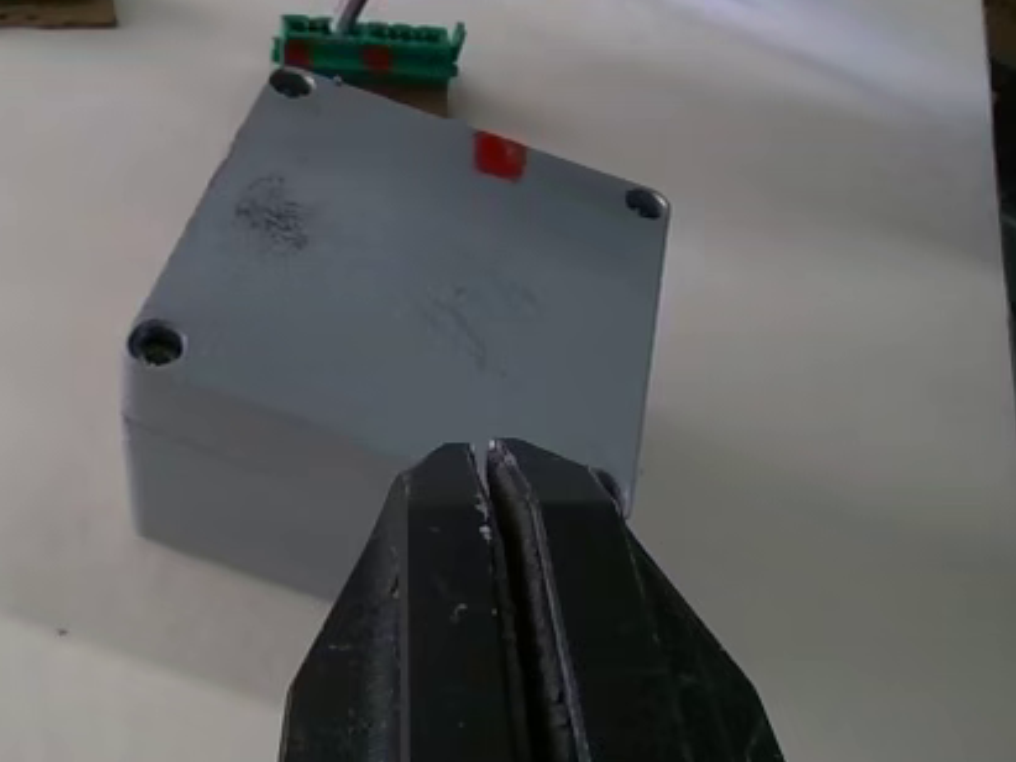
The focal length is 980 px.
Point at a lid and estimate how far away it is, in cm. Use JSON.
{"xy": [404, 278], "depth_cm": 15.5}
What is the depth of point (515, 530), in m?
0.077
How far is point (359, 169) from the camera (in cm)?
16.7
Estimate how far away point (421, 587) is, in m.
0.068
